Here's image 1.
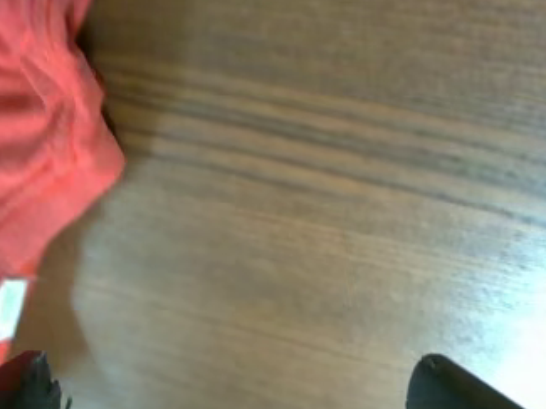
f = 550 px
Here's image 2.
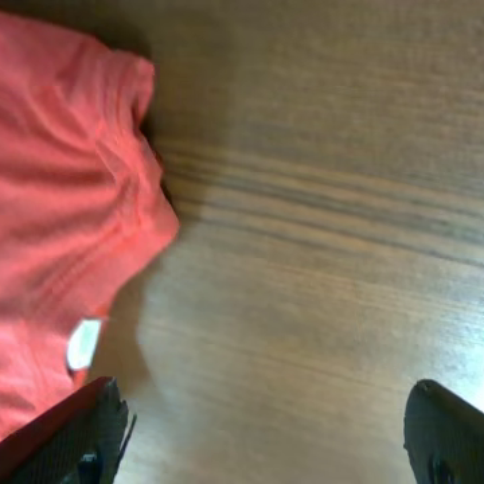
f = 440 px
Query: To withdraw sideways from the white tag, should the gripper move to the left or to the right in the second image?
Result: right
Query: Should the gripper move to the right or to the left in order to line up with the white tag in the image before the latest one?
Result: left
